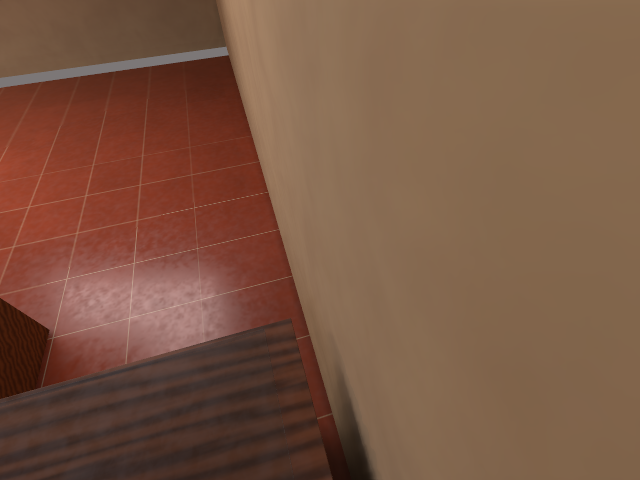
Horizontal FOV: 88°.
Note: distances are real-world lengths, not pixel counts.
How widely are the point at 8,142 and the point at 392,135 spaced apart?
4328 millimetres

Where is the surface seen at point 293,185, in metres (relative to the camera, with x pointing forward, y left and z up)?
(0.981, 0.079, 0.162)

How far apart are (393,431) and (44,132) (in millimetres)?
4220

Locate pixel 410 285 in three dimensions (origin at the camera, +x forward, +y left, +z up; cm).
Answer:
(30.8, -8.5, -4.3)

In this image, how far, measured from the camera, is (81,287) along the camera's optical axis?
2.11 meters

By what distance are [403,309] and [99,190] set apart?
3.07 m

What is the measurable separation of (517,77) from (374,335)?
0.40 meters

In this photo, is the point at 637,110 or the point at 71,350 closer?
the point at 637,110

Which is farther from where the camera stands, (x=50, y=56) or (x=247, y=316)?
(x=50, y=56)

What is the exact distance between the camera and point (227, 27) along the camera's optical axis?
9.124 feet

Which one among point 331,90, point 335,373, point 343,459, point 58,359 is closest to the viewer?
point 331,90

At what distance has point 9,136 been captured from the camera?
3257 mm

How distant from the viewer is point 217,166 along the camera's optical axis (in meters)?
2.87

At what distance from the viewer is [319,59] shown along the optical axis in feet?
1.38

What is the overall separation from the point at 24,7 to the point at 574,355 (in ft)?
18.45

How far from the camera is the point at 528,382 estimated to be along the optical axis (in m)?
0.18

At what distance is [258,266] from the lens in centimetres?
218.2

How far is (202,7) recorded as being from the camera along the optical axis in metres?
4.17

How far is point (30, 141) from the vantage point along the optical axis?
319.1 centimetres

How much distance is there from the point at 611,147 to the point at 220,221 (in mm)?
2487

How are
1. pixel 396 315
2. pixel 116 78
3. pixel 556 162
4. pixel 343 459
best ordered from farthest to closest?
pixel 116 78
pixel 343 459
pixel 396 315
pixel 556 162

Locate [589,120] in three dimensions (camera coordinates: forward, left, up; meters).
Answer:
(0.117, -0.096, 0.043)

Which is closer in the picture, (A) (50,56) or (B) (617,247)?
(B) (617,247)
